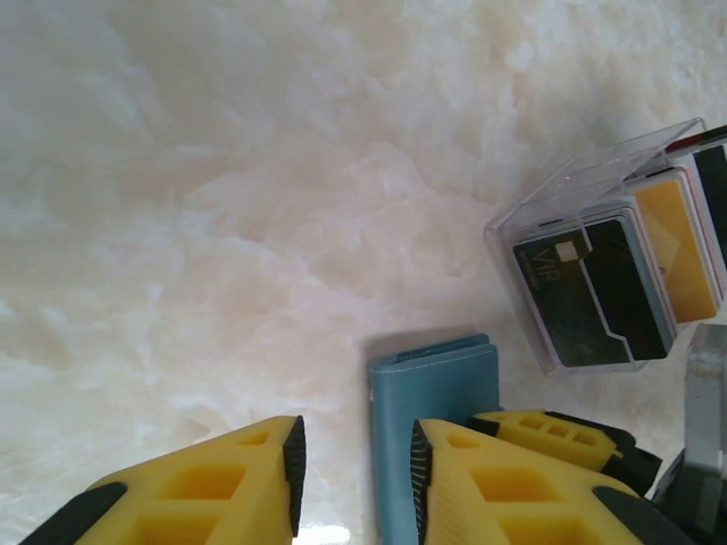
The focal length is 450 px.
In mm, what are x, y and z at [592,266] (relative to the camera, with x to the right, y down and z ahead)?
(121, -5, 227)

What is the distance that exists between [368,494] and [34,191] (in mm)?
186

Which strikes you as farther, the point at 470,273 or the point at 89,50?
the point at 470,273

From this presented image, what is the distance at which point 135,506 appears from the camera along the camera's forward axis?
0.192 feet

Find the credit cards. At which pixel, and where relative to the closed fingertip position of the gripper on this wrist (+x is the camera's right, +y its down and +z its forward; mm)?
[585, 290], offset (120, -27, 141)

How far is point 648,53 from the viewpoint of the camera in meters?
0.327

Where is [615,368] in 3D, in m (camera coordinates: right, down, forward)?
(0.145, 0.052, 0.248)

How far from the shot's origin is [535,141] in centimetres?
26.7

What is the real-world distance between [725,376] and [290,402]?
152mm

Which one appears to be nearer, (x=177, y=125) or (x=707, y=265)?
(x=177, y=125)

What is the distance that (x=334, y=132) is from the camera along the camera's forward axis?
0.201m

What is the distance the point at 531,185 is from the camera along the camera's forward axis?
0.873 ft

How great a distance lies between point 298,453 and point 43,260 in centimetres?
11.8

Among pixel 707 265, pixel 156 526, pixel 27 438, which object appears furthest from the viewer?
pixel 707 265

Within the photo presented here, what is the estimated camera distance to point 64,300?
0.151 metres

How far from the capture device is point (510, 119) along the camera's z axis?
0.257 metres

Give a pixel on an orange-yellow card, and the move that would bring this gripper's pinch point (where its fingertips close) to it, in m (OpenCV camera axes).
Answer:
[676,243], offset (0.167, -0.051, 0.138)

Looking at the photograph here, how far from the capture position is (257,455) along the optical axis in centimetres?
7.3

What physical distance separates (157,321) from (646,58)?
1.231 feet
